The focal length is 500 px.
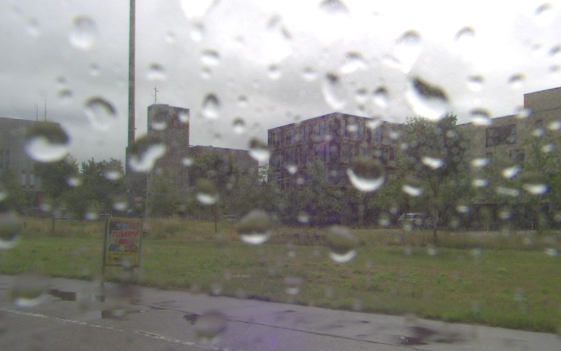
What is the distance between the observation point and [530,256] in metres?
16.4

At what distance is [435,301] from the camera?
759 centimetres

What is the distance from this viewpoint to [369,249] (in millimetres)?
19238

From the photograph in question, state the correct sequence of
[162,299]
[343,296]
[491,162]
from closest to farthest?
[162,299] → [343,296] → [491,162]

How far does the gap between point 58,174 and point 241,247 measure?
17.0 metres

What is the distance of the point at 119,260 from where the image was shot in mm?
9489

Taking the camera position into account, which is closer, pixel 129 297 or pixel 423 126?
pixel 129 297

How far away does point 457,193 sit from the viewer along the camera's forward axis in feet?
158

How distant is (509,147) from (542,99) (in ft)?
22.5

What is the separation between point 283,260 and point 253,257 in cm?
193

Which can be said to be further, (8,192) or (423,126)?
(8,192)

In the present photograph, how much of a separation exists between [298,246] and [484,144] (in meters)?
49.3

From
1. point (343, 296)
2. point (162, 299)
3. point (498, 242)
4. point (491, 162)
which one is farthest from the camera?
point (491, 162)

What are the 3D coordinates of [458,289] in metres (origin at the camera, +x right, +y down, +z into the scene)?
(3.39, 2.07, 9.21)

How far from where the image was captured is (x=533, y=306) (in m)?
7.07

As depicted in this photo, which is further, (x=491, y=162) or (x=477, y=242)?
(x=491, y=162)

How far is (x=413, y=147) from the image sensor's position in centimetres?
2027

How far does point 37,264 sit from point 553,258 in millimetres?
14913

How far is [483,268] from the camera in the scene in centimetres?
1296

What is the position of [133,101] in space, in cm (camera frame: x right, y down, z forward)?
(-283, -136, 976)

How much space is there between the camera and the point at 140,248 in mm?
9542

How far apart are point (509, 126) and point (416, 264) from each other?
53.3 meters

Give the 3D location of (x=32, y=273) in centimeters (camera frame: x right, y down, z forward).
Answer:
(-548, 209, 1100)
